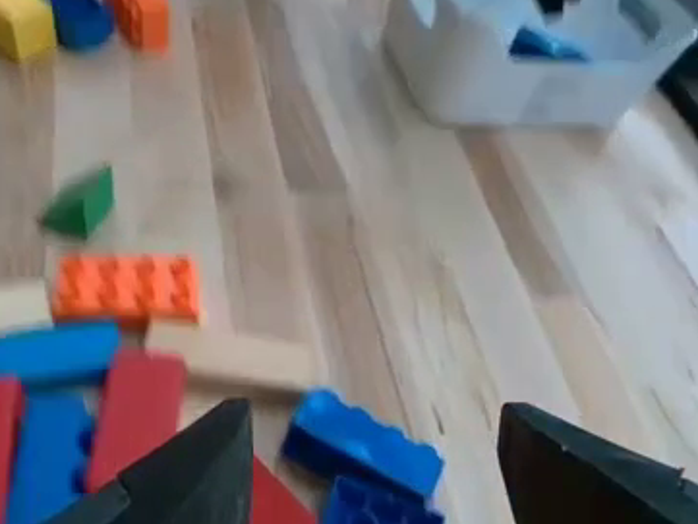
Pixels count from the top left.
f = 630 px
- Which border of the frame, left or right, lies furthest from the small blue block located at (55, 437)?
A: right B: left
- A
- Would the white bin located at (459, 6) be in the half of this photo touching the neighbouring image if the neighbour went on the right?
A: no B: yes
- B
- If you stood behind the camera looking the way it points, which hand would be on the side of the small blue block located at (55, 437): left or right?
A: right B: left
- B
